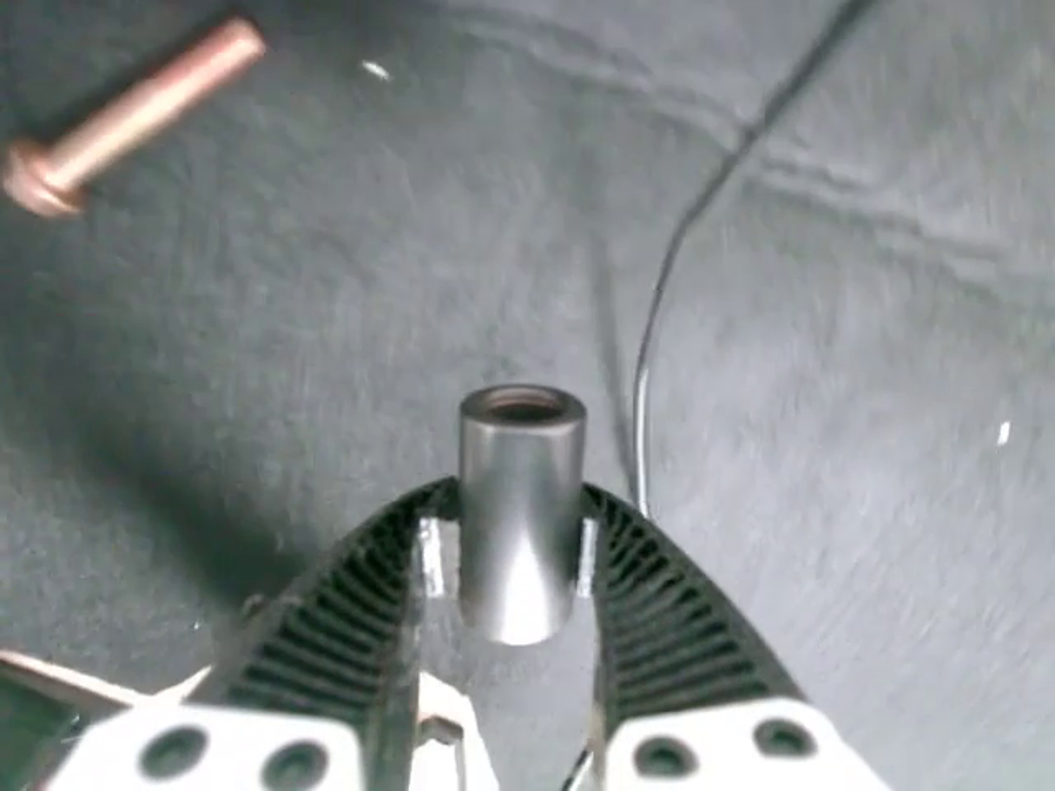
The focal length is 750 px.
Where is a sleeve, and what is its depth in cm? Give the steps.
Position in the image: (521, 518)
Edges: (522, 384), (522, 645)
Span in pixels = 645 − 384 = 261 px
True span ≈ 4.0 cm
Depth = focal length × true span / span in pixels = 750 × 4.0 / 261 = 11.5 cm
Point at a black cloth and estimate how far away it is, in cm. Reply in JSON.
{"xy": [892, 330], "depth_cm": 23.6}
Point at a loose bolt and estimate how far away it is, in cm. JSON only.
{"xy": [127, 111], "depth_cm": 20.9}
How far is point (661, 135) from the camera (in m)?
0.213
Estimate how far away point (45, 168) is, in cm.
21.5
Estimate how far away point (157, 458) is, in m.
0.246
